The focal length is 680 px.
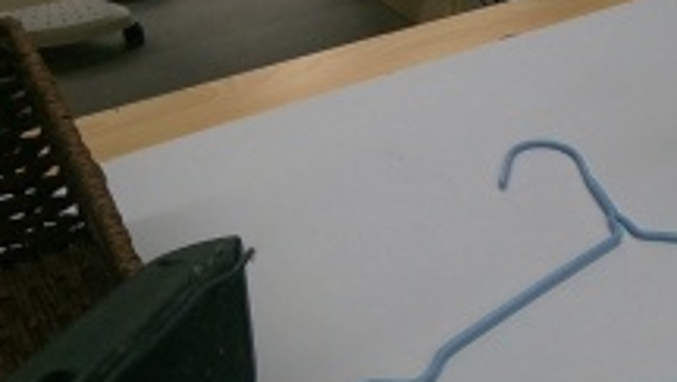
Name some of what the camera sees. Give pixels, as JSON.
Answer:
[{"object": "hanger", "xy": [559, 324]}]

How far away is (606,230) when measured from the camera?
357mm

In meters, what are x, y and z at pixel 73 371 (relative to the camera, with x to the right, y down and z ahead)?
(-0.023, 0.016, 0.066)

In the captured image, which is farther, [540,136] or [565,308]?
[540,136]

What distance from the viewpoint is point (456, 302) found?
32.7 centimetres

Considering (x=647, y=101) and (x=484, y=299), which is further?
(x=647, y=101)

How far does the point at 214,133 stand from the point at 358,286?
0.566 ft

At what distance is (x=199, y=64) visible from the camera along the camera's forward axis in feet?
5.99

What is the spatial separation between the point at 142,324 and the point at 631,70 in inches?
19.62

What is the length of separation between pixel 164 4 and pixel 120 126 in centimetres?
171.8

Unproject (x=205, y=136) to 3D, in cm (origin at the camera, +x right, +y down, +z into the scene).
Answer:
(-8.2, -3.4, 46.2)

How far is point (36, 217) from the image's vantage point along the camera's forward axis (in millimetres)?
372

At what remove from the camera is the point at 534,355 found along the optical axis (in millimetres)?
297

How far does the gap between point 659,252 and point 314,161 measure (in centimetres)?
21.1

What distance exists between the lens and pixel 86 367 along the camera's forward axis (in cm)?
6.7

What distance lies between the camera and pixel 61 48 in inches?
76.21

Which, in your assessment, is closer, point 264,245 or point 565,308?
point 565,308

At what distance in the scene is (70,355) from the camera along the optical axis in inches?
2.73
